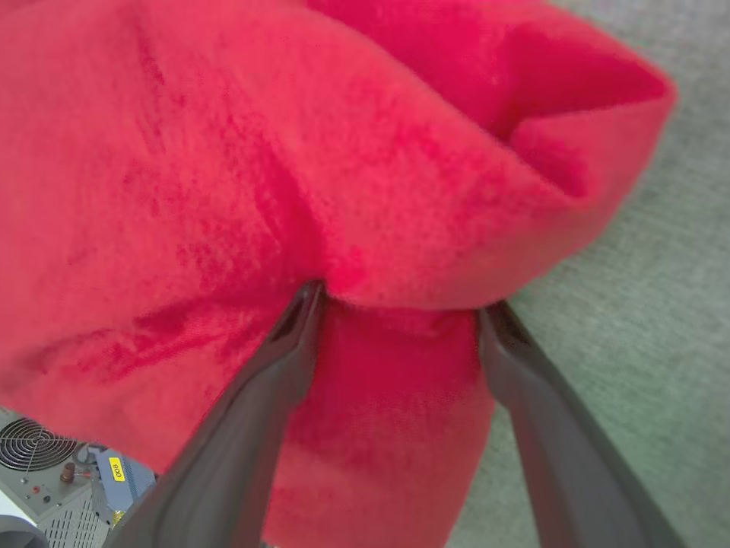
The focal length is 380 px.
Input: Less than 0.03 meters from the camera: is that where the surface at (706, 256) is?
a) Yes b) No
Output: b
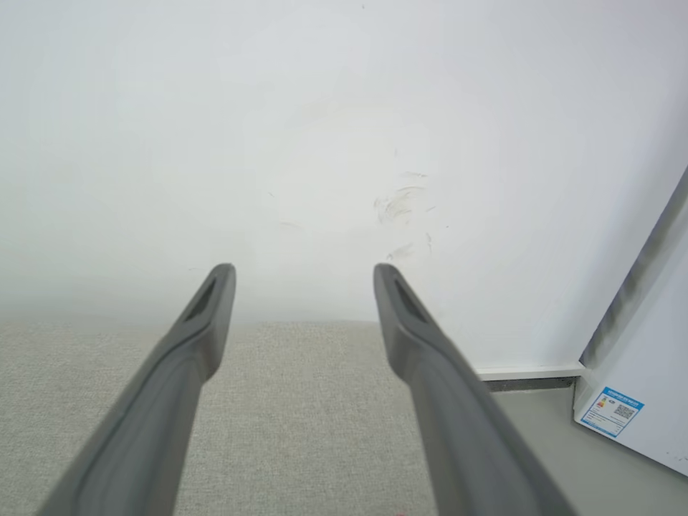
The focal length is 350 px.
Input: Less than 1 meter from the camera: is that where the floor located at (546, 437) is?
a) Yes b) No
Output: a
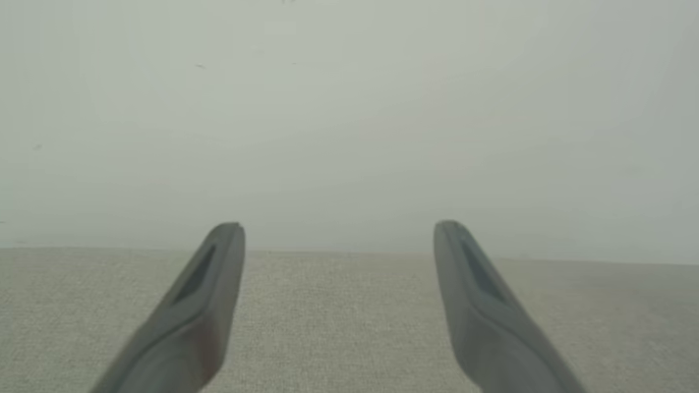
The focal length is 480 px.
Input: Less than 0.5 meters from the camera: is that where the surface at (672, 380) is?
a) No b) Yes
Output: b
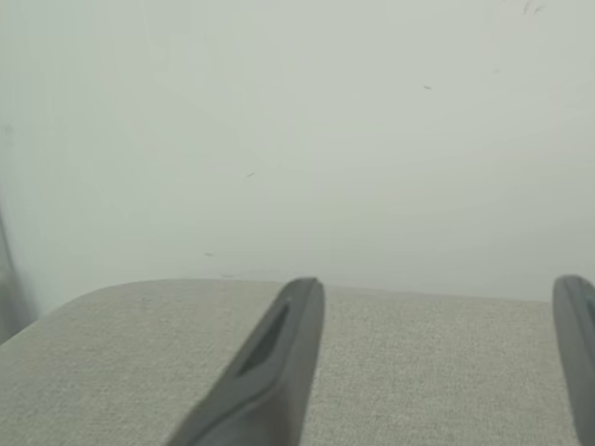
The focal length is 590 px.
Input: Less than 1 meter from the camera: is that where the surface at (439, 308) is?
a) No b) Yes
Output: b
